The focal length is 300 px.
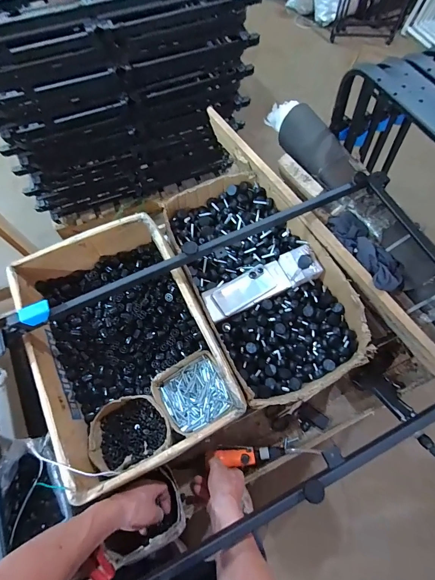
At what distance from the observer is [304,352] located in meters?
0.730

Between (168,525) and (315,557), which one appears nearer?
(168,525)

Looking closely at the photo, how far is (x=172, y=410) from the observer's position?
2.236ft

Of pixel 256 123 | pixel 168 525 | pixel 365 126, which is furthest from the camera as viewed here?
pixel 256 123

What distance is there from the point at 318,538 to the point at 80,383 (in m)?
1.328

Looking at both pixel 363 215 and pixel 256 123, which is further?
pixel 256 123

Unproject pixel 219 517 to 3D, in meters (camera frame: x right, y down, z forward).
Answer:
(0.004, 0.405, 0.529)

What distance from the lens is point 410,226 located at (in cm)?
69.6

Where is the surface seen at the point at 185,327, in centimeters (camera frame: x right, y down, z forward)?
(-7.8, 9.2, 73.5)

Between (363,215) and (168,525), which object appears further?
(363,215)

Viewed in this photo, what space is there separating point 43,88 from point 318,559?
2176 mm

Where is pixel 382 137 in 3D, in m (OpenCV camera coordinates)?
(0.535, -0.493, 0.963)

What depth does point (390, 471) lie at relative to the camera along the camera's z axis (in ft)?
3.679

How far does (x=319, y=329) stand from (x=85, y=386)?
22.87 inches

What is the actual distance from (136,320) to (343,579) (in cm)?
139.7

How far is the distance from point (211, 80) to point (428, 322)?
1316 mm

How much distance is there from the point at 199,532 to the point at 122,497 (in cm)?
21.5

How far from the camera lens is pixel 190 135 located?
1.604 metres

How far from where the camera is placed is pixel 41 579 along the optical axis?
35.8cm

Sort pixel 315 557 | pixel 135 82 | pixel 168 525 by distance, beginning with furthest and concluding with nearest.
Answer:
pixel 315 557 → pixel 135 82 → pixel 168 525

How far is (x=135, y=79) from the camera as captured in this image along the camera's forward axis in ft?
3.619

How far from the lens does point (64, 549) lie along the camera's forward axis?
39.4cm

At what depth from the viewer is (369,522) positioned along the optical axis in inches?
46.32
